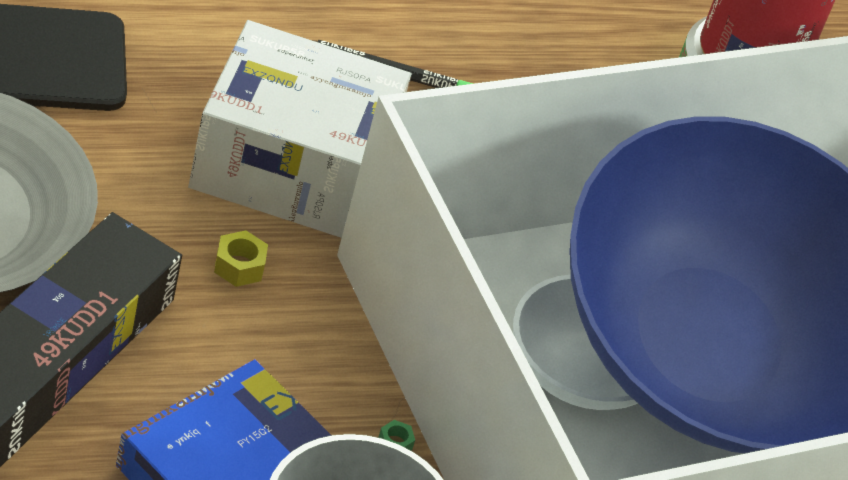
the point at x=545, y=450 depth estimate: 3.6 ft
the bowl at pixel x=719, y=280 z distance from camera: 4.2 ft
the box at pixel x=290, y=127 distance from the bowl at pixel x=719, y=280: 0.8 ft
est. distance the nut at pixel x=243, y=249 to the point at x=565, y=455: 0.9 ft
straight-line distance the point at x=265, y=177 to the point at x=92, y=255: 0.4 ft
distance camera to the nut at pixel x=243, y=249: 4.2 ft
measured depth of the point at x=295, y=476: 3.7 ft
